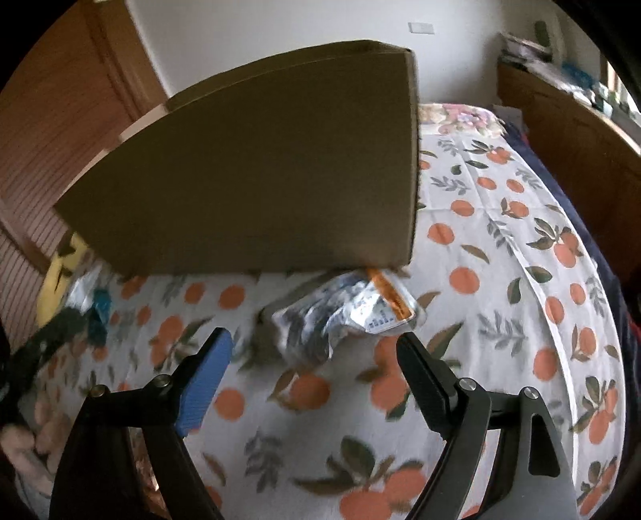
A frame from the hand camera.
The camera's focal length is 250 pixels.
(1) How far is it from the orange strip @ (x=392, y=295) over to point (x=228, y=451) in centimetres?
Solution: 13.5 cm
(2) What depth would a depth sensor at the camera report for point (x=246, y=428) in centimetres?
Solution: 11.3 cm
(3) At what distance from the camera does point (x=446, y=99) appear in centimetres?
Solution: 133.8 cm
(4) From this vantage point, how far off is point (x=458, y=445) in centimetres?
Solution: 4.3 cm
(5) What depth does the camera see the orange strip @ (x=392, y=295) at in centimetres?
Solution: 14.2 cm
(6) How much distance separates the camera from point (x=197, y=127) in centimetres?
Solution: 8.3 cm
